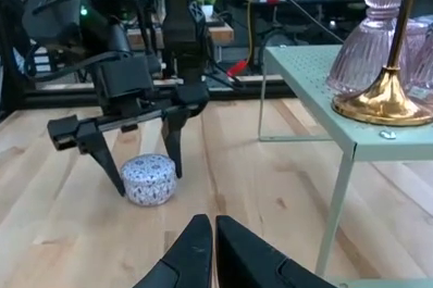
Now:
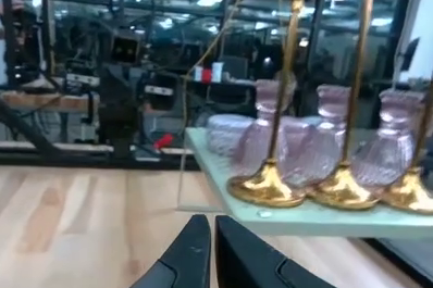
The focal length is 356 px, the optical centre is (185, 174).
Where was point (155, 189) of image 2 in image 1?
[232, 120]
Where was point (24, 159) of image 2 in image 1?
[96, 99]
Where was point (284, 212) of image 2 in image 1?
[411, 132]
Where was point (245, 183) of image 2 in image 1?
[359, 97]
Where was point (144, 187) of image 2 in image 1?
[220, 119]
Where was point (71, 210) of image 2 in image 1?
[148, 147]
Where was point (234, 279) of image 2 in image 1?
on the gripper
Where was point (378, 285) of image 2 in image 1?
out of view
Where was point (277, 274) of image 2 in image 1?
on the gripper
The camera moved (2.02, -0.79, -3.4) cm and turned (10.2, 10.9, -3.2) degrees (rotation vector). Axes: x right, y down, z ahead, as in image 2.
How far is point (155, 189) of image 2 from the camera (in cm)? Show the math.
Match in image 1: (232, 120)
Lens distortion: small
With the camera's turn undone = (232, 120) rotated by (-10.2, -10.9, 3.2) degrees = (165, 185)
Parallax in x = 165 - 155 = 10 px
Pixels from centre = 165 - 185 = -20 px
Depth = (focal length · move right - pixels from centre · move ahead) / parallax = (356 · 2.02 - (-20) · (-3.4)) / 10 = (719.12 - 68) / 10 = 651.12 / 10 = 65.1 cm
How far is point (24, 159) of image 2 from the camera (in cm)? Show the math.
Match in image 1: (96, 99)
Lens distortion: small
With the camera's turn undone = (96, 99) rotated by (-10.2, -10.9, 3.2) degrees = (25, 154)
Parallax in y = 154 - 159 = -5 px, too small to triangulate
Depth by eye ≈ 71.0 cm
